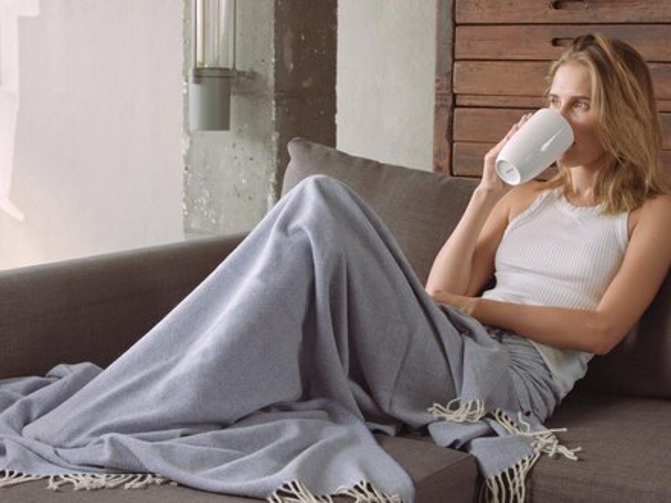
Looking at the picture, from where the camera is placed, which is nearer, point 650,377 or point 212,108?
point 650,377

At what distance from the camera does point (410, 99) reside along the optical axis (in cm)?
488

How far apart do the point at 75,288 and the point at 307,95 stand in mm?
1760

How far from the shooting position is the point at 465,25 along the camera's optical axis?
12.7ft

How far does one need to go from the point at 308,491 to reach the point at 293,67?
234cm

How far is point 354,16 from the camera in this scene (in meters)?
4.96

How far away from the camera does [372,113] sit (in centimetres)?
497

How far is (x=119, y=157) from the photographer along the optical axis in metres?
5.68

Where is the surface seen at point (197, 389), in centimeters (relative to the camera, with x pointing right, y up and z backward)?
(-19, -19, -191)

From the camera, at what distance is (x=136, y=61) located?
5.56 metres

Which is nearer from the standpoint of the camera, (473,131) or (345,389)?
(345,389)

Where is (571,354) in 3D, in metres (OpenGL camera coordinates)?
(0.40, -0.17, -2.30)

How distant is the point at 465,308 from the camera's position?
2.32 m

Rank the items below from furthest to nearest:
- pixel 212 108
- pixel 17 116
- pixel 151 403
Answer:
pixel 17 116 > pixel 212 108 > pixel 151 403

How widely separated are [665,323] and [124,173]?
3723mm

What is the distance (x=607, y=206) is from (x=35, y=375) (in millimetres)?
1022

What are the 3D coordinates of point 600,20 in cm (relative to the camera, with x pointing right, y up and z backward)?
(72, 63, -367)

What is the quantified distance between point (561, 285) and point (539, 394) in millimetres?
234

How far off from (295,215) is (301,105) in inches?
74.7

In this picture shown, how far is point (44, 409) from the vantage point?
2.06 meters

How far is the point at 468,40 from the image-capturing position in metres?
3.87

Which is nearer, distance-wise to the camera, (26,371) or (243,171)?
(26,371)

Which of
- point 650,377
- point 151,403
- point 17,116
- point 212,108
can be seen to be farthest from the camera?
point 17,116
